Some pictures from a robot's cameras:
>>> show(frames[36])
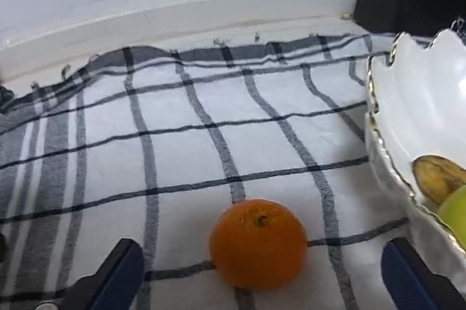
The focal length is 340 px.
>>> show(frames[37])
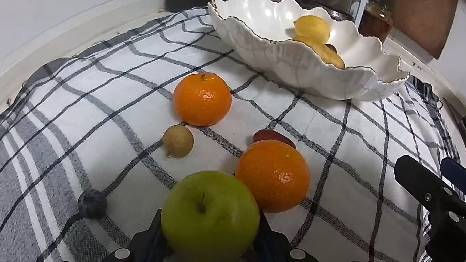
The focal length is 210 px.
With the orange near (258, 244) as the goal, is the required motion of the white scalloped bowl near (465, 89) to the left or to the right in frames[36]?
left
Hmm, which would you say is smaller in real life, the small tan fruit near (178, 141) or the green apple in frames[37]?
the small tan fruit
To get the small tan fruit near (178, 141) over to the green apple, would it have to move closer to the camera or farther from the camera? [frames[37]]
closer
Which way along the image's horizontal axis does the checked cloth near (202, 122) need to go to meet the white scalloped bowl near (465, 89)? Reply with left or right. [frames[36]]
right
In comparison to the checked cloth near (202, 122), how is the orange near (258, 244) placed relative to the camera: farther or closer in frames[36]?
closer
